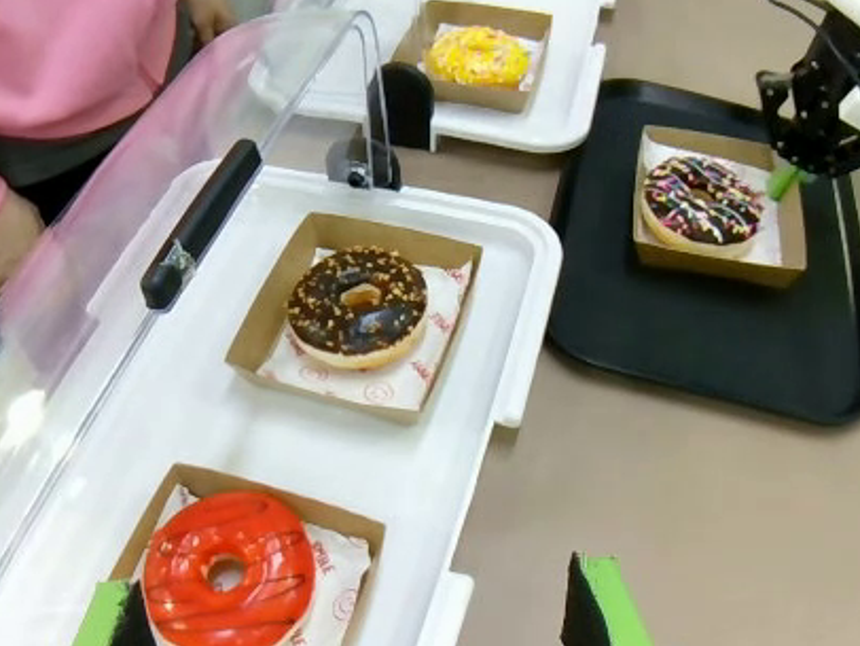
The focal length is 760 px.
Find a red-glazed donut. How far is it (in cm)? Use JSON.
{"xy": [242, 526], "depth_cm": 40.1}
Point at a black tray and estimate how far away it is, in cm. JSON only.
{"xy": [793, 350], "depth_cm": 47.3}
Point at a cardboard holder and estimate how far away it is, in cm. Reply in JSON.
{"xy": [323, 229], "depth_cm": 54.3}
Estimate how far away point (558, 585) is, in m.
0.405
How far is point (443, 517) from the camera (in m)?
0.430
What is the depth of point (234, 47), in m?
0.424
